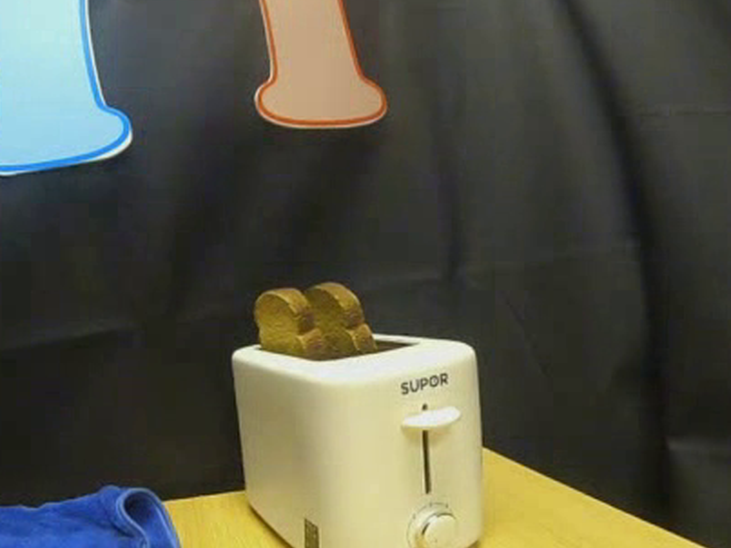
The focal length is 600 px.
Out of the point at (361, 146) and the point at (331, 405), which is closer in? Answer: The point at (331, 405)
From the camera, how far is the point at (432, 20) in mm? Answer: Approximately 709 mm
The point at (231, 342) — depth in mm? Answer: Approximately 532 mm
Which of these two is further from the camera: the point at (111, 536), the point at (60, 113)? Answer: The point at (60, 113)
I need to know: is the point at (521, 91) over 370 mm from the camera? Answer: Yes
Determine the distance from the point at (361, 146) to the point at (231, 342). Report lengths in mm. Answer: Approximately 286 mm
